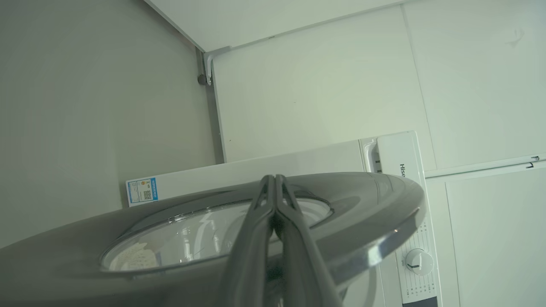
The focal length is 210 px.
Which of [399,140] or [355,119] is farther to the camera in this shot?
[355,119]

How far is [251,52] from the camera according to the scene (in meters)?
0.959

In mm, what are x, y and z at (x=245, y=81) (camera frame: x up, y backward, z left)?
(310, -971, 120)

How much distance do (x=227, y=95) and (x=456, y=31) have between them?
3.225ft

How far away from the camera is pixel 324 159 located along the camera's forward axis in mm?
417

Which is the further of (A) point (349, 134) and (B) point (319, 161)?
(A) point (349, 134)

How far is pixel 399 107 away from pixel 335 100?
0.256 m

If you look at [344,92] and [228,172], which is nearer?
[228,172]

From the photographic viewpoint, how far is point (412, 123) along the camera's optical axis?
831 mm

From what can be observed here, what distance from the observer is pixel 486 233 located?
2.620ft

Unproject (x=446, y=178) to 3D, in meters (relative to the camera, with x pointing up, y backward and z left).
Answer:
(-0.121, -0.824, -0.707)

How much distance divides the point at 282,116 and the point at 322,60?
0.294m

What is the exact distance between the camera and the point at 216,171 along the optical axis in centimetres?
46.3

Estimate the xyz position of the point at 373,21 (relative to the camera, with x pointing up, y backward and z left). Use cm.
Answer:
(52.4, -84.3, -41.8)

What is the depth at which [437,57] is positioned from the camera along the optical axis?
802mm

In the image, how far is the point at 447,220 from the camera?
2.721ft

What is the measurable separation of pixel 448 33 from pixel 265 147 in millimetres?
871

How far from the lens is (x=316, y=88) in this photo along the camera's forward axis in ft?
2.960

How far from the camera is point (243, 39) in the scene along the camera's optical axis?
0.932 meters

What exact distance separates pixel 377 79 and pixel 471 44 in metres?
0.378

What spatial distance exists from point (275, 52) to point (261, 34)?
0.096 m
